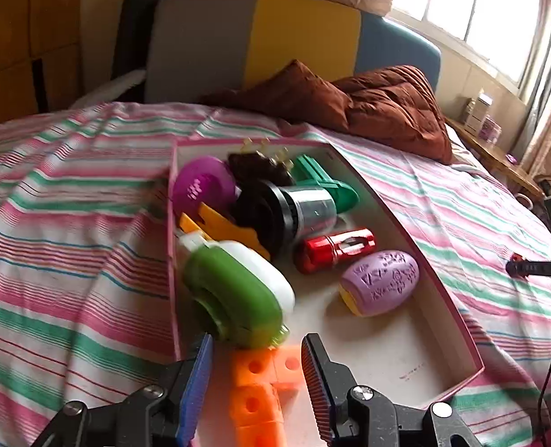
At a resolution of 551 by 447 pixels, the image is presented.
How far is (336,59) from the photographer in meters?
0.86

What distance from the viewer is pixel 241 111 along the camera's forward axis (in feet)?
1.51

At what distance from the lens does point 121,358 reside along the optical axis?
0.13 m

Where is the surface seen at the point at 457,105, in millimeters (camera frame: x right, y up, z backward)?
(1007, 697, -1180)

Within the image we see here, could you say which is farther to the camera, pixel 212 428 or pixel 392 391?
pixel 392 391

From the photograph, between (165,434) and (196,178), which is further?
(196,178)

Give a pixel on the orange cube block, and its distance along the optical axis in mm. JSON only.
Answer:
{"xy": [258, 403], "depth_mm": 109}

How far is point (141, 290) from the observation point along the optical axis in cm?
17.0

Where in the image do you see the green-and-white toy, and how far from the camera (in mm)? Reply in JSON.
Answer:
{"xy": [234, 291], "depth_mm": 122}

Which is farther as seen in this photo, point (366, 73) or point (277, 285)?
point (366, 73)

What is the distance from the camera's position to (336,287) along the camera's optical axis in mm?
200

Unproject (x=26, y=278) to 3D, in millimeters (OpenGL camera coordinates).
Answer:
(-206, -35, -155)

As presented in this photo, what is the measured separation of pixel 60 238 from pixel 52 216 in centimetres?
4.3

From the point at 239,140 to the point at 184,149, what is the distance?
62 mm

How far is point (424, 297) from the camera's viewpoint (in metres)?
0.20

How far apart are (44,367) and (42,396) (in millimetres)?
20

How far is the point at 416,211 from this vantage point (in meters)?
0.33

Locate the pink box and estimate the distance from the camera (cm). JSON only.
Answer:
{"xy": [392, 348], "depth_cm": 16.7}

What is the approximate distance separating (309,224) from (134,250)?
0.440ft

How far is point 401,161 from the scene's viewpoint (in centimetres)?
45.6
